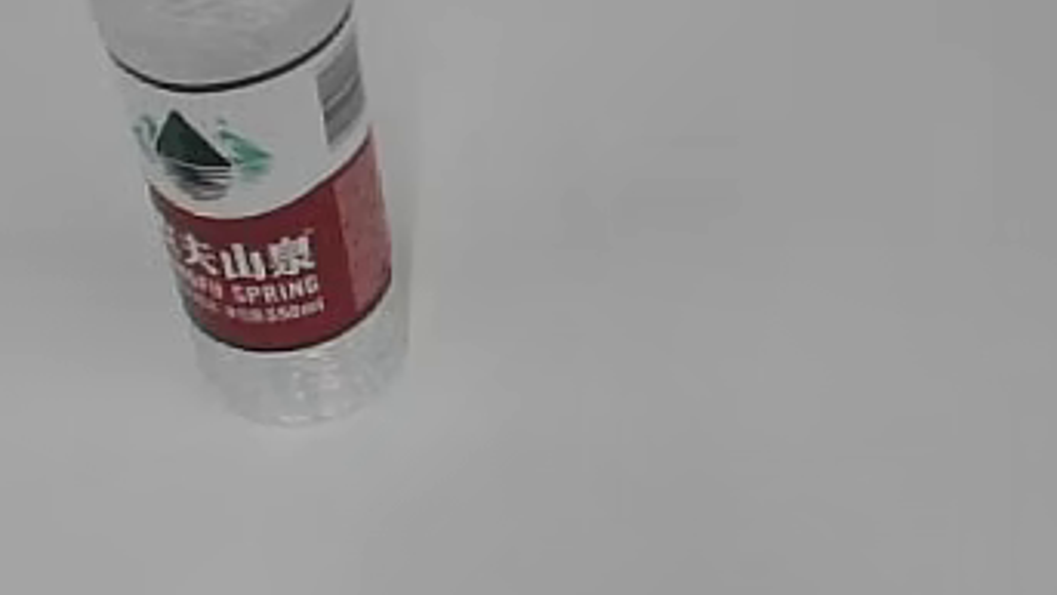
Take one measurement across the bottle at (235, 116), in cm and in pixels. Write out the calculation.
Physical size ≈ 5.4 cm
Edges: (135, 133), (366, 96)
Size in pixels = √((366 - 135)² + (133 - 96)²) = 234 px
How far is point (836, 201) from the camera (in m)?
0.450
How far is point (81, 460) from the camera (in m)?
0.424
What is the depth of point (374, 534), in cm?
39.6
